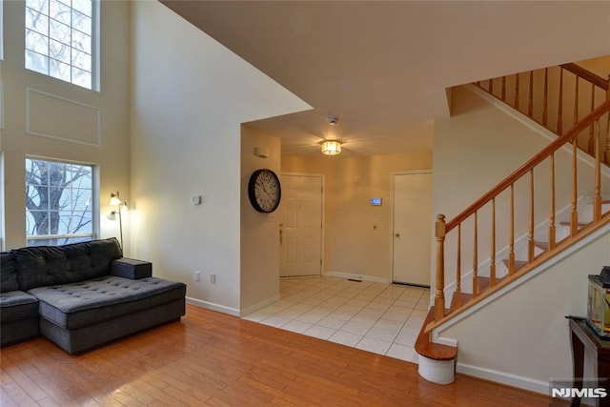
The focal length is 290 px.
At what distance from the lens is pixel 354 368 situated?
7.83 feet

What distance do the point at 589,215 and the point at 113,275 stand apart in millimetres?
5178

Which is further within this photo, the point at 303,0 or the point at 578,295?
the point at 578,295

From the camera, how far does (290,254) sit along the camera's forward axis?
5.39 m

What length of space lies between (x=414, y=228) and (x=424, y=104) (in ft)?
8.75

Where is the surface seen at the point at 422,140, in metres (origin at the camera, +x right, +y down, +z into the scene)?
(1.61, -0.86, 3.94)

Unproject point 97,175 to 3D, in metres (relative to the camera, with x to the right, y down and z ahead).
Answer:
(-3.19, -0.43, 4.42)

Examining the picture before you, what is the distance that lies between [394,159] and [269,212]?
2538mm

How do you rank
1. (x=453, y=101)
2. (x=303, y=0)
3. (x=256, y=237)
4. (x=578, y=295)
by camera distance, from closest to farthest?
(x=303, y=0)
(x=578, y=295)
(x=453, y=101)
(x=256, y=237)

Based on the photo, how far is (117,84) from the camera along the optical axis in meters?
4.66

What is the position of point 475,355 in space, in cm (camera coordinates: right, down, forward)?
(134, 119, 225)

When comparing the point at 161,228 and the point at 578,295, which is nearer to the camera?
the point at 578,295

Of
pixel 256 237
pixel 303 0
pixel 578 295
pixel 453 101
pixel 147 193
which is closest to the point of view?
pixel 303 0

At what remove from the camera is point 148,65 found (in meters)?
4.47

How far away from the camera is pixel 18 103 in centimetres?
362

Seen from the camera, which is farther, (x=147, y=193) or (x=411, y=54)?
(x=147, y=193)

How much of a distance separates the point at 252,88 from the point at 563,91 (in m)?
3.54

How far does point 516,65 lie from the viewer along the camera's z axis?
191cm

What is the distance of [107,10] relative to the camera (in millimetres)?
4594

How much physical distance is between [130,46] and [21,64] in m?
1.55

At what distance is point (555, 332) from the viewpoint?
2018 millimetres

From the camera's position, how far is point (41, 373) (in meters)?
2.26

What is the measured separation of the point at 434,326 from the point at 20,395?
10.1ft
